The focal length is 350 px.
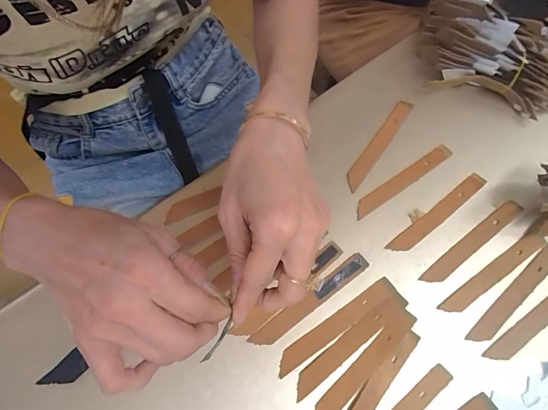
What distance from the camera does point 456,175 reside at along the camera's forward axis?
1.172 feet

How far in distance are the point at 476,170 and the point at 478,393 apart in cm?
21.0

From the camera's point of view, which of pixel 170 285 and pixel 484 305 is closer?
pixel 170 285

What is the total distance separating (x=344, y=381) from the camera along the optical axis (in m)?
0.295

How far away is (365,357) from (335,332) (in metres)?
0.032

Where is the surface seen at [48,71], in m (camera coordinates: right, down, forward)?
(-0.174, -0.103, 0.267)

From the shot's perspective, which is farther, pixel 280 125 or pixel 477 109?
pixel 477 109

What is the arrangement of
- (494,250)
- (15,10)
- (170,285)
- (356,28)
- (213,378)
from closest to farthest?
(170,285) < (15,10) < (213,378) < (494,250) < (356,28)

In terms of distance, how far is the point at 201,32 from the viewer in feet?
1.510

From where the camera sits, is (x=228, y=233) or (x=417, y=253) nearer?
(x=228, y=233)

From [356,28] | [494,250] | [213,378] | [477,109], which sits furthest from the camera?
[356,28]

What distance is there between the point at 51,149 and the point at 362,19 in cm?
49.1

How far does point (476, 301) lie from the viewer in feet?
1.037

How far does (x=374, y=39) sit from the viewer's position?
0.547 metres

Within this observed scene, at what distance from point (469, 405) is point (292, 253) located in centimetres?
21.8

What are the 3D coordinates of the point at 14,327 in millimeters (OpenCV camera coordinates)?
(-236, 112, 314)

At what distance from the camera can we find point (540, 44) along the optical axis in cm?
38.8

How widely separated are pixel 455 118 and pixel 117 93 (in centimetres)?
39.5

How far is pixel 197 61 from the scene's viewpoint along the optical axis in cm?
46.3

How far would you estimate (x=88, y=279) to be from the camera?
19.0 centimetres

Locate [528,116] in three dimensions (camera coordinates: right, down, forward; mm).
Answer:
(276, -96, 376)

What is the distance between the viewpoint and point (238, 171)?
221 millimetres

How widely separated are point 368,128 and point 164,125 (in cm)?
25.6
